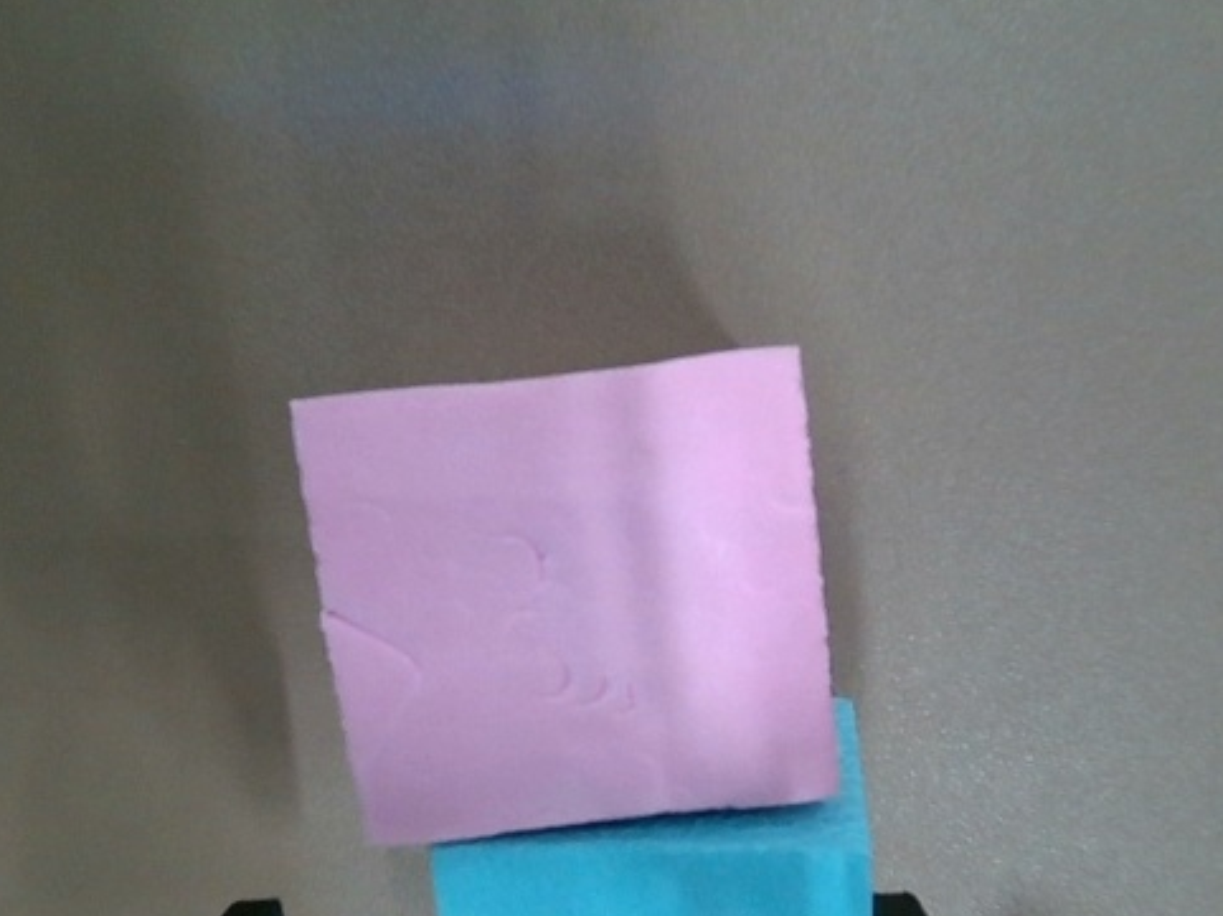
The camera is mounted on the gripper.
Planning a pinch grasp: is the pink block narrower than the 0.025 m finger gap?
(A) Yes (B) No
(B)
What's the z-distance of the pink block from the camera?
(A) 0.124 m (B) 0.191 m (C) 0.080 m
(A)
